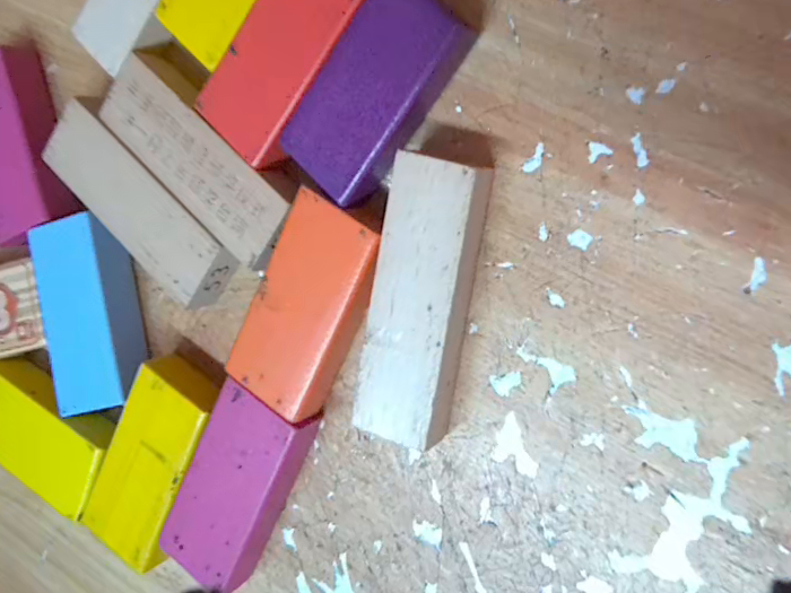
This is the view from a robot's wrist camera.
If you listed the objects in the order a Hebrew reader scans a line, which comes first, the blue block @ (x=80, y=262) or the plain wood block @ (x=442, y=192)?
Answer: the plain wood block
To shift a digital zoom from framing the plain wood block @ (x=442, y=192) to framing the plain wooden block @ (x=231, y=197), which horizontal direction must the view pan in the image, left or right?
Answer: left
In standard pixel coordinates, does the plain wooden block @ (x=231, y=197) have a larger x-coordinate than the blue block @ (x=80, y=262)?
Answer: yes
